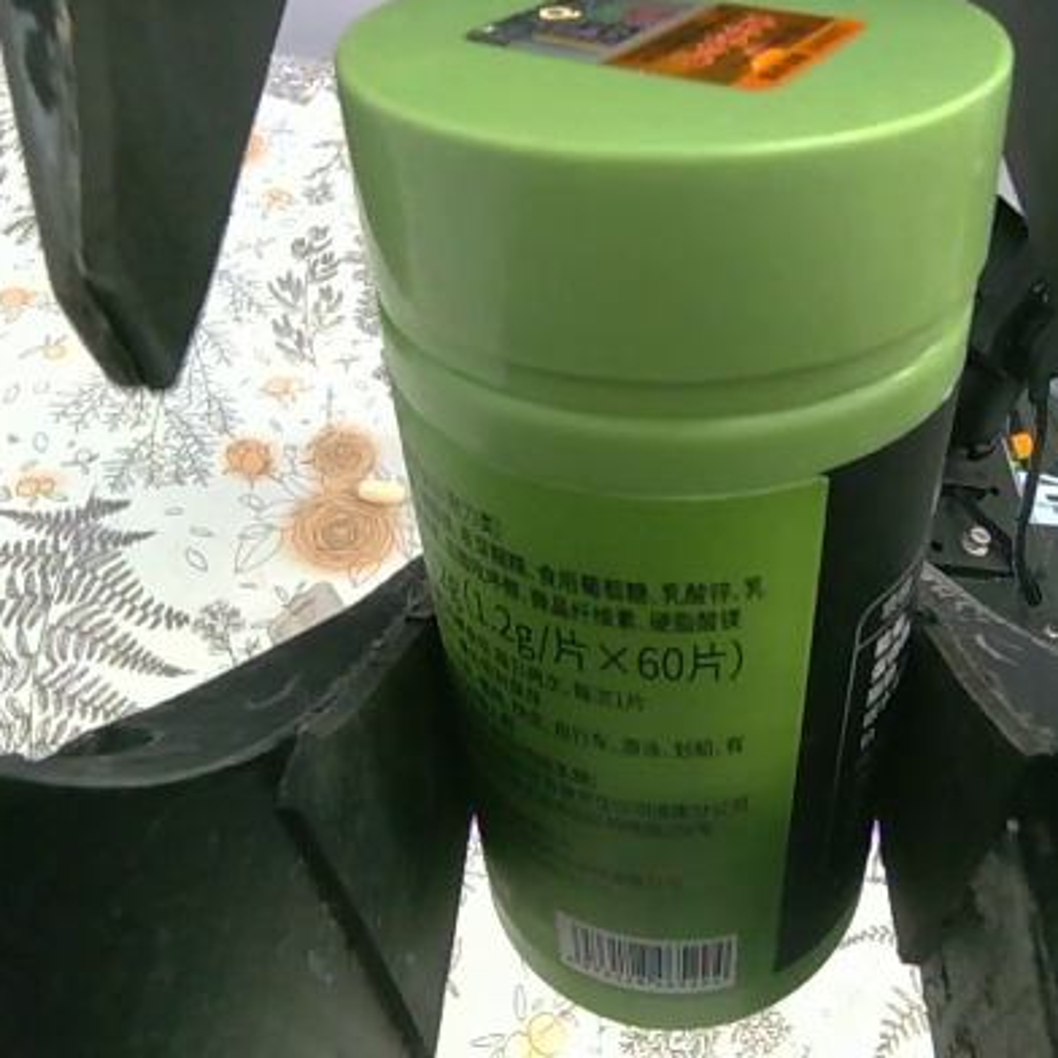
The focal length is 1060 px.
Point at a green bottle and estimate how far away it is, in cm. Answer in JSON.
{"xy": [678, 192], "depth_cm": 6.0}
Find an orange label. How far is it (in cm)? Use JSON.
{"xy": [751, 47], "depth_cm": 7.4}
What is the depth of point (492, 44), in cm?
7.5
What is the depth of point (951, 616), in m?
0.11
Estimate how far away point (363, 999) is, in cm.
8.8
